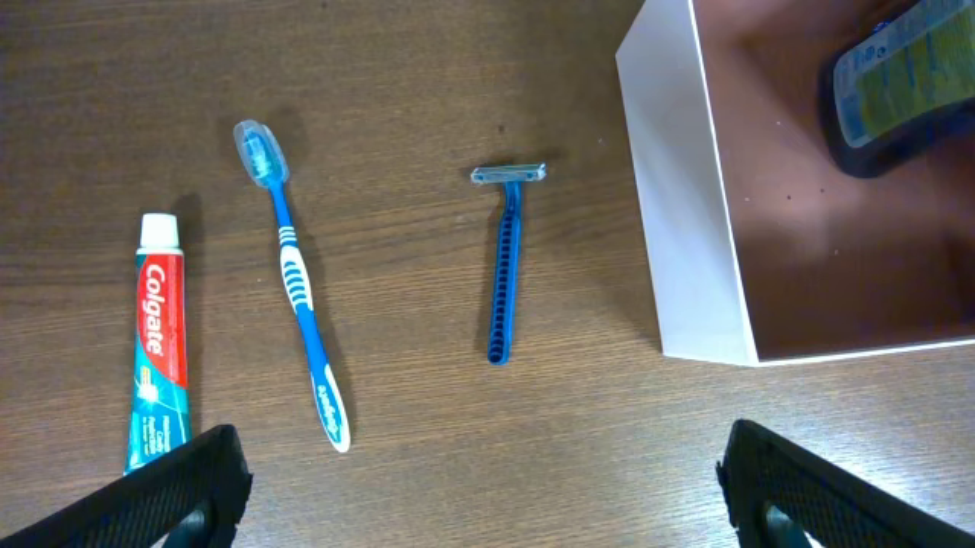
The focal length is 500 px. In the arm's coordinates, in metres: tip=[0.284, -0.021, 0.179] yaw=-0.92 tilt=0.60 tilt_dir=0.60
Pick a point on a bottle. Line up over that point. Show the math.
Bottle: pixel (895, 82)
Going straight down, the gripper lands at: (476, 380)
Error right in the image ≈ 0.218 m
Error up in the image ≈ 0.157 m
Image right, in the arm's axes = (cos(yaw), sin(yaw)) = (cos(-0.92), sin(-0.92)) = (0.606, -0.796)
Image up, in the arm's axes = (-sin(yaw), cos(yaw)) = (0.796, 0.606)
Move = error right × image right + error up × image up = 0.218 × (0.606, -0.796) + 0.157 × (0.796, 0.606) = (0.257, -0.078) m
Goal = tip + move = (0.284, -0.021) + (0.257, -0.078) = (0.541, -0.099) m
Distance to move = √(0.257² + (-0.078)²) = 0.269 m
Lined up before the move (within 0.02 m)? 0.269 ≥ 0.02, so no
